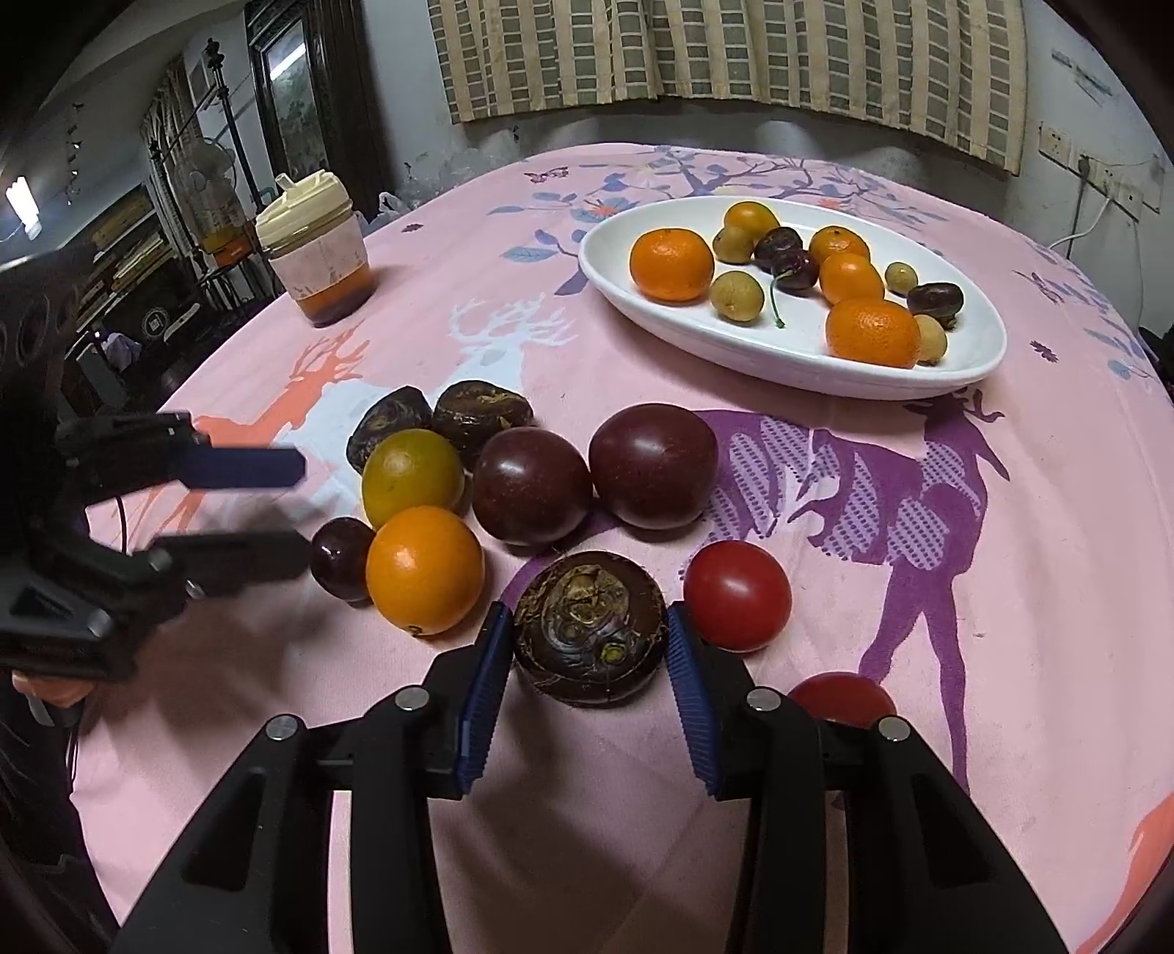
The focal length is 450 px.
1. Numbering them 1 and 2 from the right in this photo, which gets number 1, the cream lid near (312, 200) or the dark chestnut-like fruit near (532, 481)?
the dark chestnut-like fruit
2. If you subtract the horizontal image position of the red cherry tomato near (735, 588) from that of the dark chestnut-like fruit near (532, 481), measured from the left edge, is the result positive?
no
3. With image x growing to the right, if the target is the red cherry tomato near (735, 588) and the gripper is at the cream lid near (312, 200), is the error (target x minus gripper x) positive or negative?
positive
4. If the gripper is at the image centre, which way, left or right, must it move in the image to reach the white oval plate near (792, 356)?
right
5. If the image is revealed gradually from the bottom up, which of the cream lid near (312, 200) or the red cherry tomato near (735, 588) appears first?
the red cherry tomato
